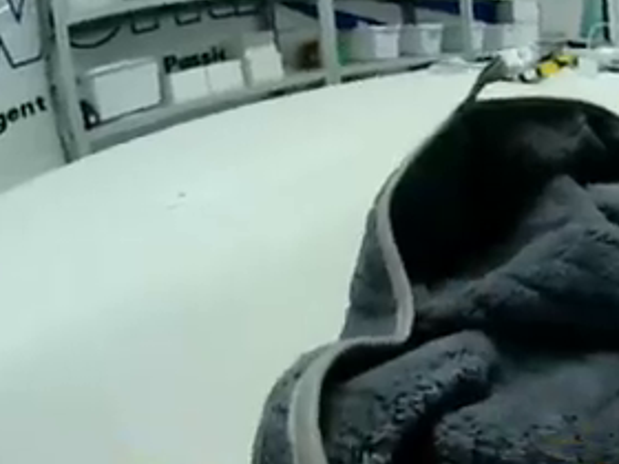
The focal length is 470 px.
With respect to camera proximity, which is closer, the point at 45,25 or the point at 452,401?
the point at 452,401

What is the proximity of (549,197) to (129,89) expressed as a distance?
2358 mm

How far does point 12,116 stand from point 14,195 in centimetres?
183.4

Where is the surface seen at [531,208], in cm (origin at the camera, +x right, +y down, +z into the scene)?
(12.0, -1.4, 23.4)

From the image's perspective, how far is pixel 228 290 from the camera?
294 millimetres

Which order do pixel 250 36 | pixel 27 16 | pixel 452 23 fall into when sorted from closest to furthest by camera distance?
pixel 27 16, pixel 250 36, pixel 452 23

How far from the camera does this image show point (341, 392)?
5.00 inches

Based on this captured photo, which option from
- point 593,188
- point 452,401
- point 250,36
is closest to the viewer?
point 452,401

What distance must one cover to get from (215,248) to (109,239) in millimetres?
140

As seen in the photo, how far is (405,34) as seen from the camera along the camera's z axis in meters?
3.279

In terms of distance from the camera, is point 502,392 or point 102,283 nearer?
point 502,392

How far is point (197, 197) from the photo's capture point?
0.494m

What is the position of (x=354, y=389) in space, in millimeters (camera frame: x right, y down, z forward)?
(12, 45, 128)

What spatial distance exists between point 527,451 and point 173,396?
0.525 feet

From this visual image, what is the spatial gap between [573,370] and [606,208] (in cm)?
13.3

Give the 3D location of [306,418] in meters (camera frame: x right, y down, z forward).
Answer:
(-0.002, 0.040, 0.097)

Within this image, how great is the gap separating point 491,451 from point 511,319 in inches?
2.15

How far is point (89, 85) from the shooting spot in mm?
2111

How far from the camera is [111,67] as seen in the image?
6.899 feet

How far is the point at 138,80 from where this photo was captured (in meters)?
2.230

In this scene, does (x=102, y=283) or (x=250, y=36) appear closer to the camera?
(x=102, y=283)

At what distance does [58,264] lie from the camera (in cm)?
39.4

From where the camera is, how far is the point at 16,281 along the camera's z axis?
377 mm
